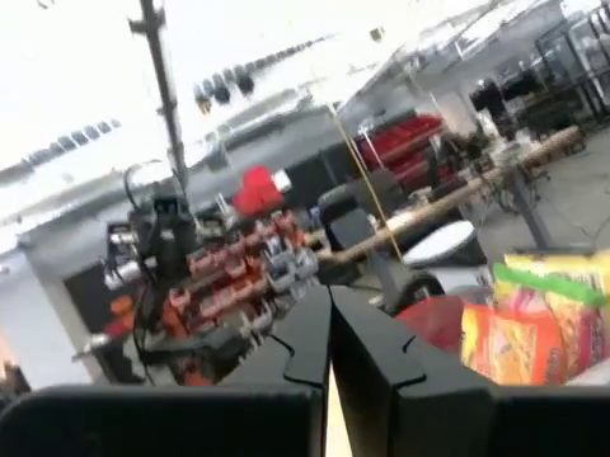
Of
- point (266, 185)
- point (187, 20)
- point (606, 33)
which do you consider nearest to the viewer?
point (266, 185)

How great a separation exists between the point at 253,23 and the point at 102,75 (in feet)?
5.12

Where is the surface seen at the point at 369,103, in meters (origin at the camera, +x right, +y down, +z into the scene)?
(0.789, -1.555, 5.152)

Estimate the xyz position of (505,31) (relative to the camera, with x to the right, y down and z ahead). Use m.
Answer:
(2.472, -2.449, 5.179)

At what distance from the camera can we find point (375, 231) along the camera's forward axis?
103.01 inches

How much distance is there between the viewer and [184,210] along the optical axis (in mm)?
695

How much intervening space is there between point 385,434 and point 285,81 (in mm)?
5269

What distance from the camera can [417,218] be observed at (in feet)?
8.43

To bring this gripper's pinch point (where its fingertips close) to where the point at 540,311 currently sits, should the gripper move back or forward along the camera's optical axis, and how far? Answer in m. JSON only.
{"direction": "forward", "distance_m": 0.235}

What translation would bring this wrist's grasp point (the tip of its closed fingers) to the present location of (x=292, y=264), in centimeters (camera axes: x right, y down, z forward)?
(-8.2, 19.9, 236.4)

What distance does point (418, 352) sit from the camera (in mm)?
68

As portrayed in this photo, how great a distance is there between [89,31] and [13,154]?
5.959 feet

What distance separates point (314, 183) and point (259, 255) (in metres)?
2.75

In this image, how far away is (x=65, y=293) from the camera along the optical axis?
4567mm

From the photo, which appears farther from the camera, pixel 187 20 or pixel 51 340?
pixel 51 340

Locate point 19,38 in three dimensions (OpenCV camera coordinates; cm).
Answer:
(-217.9, -145.0, 302.0)

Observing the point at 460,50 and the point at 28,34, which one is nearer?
the point at 28,34

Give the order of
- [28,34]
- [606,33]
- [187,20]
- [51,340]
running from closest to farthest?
1. [28,34]
2. [187,20]
3. [51,340]
4. [606,33]

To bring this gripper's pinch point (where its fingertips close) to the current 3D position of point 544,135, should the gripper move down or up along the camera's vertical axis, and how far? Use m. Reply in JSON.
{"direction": "up", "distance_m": 0.662}

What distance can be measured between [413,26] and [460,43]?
628 millimetres

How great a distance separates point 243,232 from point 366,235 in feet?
2.50

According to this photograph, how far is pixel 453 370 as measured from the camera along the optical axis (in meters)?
0.06

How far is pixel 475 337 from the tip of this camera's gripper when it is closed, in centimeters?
32.2

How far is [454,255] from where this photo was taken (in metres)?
2.23

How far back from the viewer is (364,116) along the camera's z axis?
16.885ft

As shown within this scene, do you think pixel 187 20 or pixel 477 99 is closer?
pixel 187 20

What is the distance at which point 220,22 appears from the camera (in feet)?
12.79
